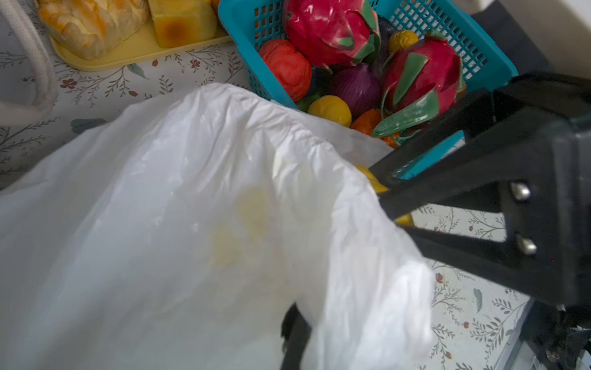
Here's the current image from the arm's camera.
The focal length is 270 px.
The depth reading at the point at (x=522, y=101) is 103 mm.
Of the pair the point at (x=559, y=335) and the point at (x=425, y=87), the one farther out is the point at (x=559, y=335).
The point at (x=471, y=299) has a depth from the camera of 351 mm.
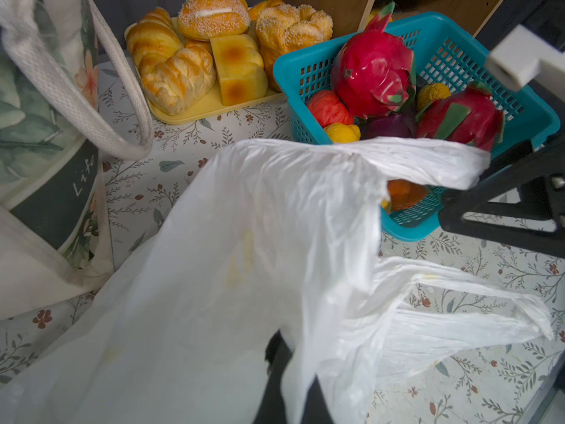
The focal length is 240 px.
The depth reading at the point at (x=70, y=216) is 215 mm.
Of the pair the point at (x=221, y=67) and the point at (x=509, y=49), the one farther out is the point at (x=221, y=67).
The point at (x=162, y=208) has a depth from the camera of 316 mm.
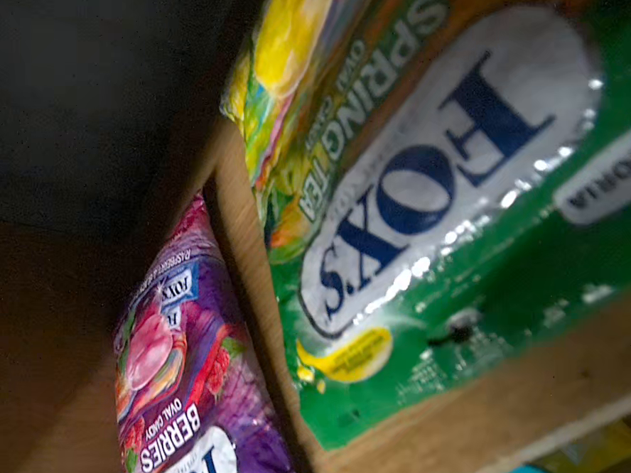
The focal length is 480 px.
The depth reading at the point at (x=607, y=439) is 236 mm.
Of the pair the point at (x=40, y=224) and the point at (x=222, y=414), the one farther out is the point at (x=40, y=224).
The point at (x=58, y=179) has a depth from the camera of 317 mm.
